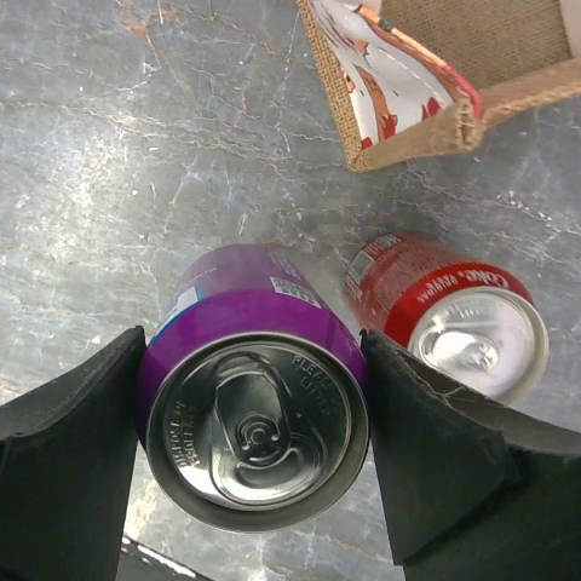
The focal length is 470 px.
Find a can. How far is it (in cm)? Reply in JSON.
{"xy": [252, 423], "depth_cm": 11.2}
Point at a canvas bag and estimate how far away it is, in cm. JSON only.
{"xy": [496, 59], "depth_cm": 25.4}
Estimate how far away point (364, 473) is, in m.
0.33
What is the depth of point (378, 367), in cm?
12.3
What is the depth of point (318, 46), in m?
0.25
